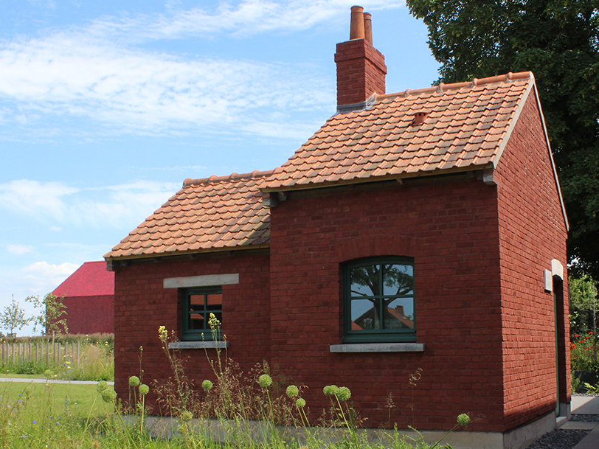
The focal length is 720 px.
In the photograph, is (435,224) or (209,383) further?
(435,224)

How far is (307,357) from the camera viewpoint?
10103 millimetres

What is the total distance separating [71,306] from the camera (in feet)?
172

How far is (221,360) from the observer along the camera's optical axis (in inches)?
453

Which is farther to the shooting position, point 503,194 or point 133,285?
point 133,285

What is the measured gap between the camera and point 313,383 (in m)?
10.0

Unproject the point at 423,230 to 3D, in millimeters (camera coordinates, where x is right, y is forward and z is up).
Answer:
(1651, 9447, -79)

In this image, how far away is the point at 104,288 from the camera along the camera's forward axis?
51.9 metres

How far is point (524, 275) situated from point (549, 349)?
223cm

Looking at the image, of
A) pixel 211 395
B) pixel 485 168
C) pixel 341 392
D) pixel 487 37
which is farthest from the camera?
pixel 487 37

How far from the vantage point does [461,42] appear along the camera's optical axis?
24973mm

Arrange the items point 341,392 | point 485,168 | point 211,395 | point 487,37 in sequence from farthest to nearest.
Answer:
point 487,37, point 211,395, point 485,168, point 341,392

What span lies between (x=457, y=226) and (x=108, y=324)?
44382 millimetres

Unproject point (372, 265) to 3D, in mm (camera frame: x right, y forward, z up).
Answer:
(1012, 9945, -575)

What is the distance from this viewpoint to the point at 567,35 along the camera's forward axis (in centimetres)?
2320

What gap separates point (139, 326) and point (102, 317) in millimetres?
40031

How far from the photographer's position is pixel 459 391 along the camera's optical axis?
8983mm

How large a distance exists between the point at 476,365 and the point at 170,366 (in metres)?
5.45

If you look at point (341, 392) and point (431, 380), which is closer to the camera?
point (341, 392)

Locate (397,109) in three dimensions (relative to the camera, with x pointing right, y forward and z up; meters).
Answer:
(1.63, 11.90, 1.92)

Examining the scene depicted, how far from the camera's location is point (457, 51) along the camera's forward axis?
2525 centimetres

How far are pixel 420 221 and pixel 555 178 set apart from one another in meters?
5.02

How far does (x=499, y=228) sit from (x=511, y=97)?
2.70 metres
